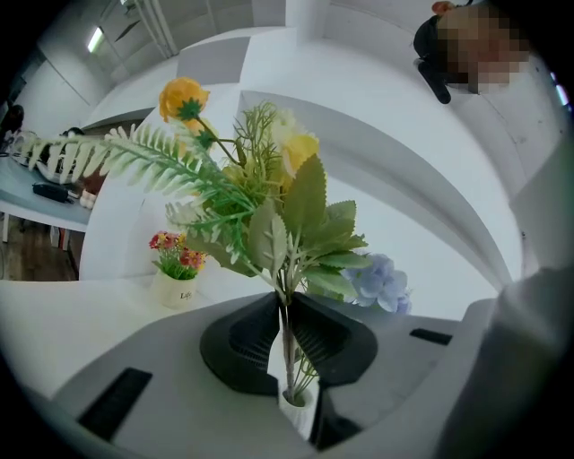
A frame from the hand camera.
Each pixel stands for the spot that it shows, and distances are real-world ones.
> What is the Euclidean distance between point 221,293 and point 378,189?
68.6 centimetres
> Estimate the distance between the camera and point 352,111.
35.0 centimetres
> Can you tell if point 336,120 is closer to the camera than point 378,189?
Yes
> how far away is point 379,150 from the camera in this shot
41.4 centimetres
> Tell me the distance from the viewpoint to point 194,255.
27.6 centimetres
